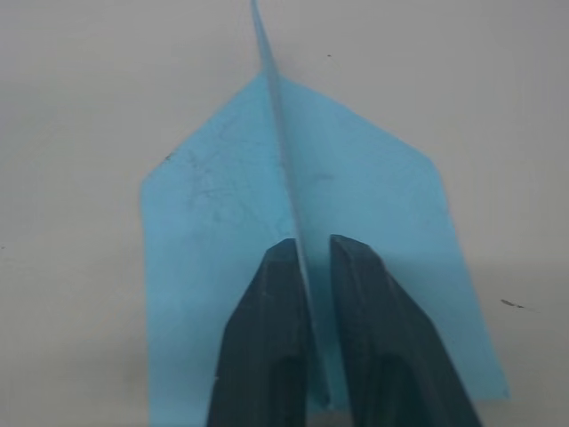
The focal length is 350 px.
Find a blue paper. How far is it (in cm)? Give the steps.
Pixel: (258, 193)
Opposite edges: (143, 223), (444, 194)
Size in pixels = √((444 − 143)² + (223 − 194)²) = 302 px
Actual size ≈ 9.5 cm
Distance = focal length × actual size / size in pixels = 350 × 9.5 / 302 = 11.0 cm
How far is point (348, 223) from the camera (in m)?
0.108
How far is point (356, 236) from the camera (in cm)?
10.7
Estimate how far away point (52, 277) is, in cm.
10.2
